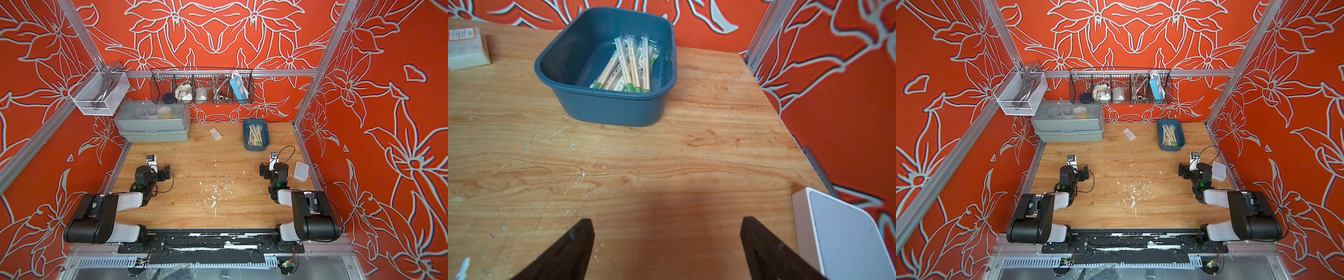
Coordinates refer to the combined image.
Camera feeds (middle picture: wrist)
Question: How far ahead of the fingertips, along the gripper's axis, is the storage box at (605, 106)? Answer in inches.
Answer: Roughly 4.9 in ahead of the tips.

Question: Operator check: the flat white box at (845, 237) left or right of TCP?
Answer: Hmm, right.

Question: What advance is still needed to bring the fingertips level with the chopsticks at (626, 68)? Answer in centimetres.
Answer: Estimated 24.8 cm.

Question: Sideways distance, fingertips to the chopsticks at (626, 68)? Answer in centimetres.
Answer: 7.9 cm to the left, roughly.

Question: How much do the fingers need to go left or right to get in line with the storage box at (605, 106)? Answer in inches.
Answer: It's 3.1 in to the left.

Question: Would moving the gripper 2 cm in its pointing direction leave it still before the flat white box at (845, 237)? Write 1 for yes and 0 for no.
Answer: 1

